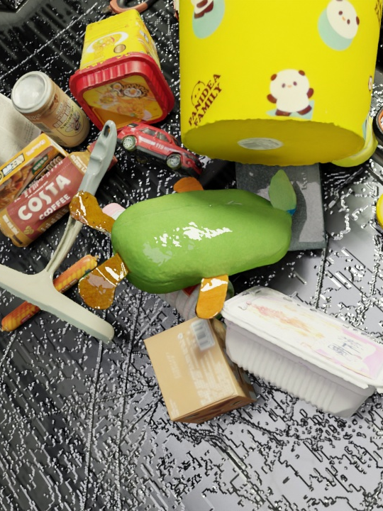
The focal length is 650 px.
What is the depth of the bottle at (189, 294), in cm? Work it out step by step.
Edges: (103, 208), (232, 295)
Physical size ≈ 18.6 cm
Apparent size = sqrt((232 - 103)^2 + (295 - 208)^2) = 156 px
Depth = focal length * physical size / apparent size = 650 * 18.6 / 156 = 77.5 cm
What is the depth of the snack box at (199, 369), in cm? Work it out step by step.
Edges: (180, 323), (216, 416)
Physical size ≈ 10.9 cm
Apparent size = sqrt((216 - 180)^2 + (416 - 323)^2) = 100 px
Depth = focal length * physical size / apparent size = 650 * 10.9 / 100 = 70.8 cm
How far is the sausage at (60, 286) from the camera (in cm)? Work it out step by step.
Edges: (1, 329), (95, 257)
Physical size ≈ 15.4 cm
Apparent size = sqrt((95 - 1)^2 + (329 - 257)^2) = 118 px
Depth = focal length * physical size / apparent size = 650 * 15.4 / 118 = 84.8 cm
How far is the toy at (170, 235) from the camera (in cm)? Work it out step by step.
Edges: (71, 215), (294, 189)
Physical size ≈ 24.0 cm
Apparent size = sqrt((294 - 71)^2 + (215 - 189)^2) = 225 px
Depth = focal length * physical size / apparent size = 650 * 24.0 / 225 = 69.3 cm
